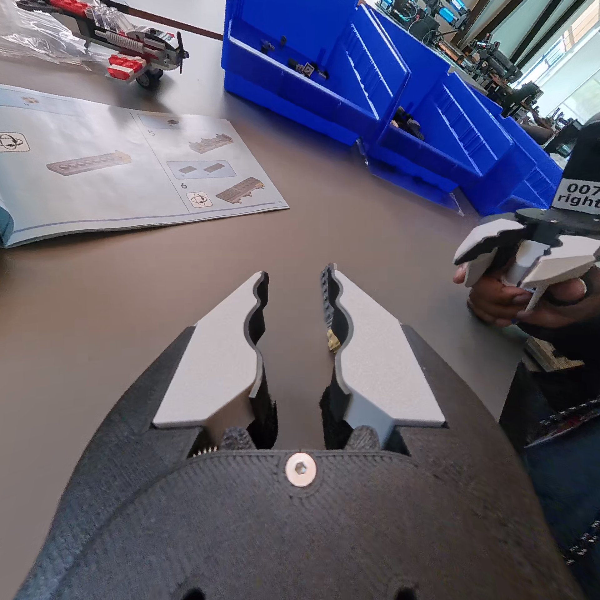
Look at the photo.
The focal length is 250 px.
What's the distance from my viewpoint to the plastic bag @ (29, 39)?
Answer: 201 mm
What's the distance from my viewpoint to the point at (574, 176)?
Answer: 234 mm
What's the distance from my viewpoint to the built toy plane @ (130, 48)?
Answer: 220 mm
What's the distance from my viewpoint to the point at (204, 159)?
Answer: 229 mm
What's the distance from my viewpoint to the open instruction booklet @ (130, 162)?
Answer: 190 mm
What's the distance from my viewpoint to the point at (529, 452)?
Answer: 228 mm
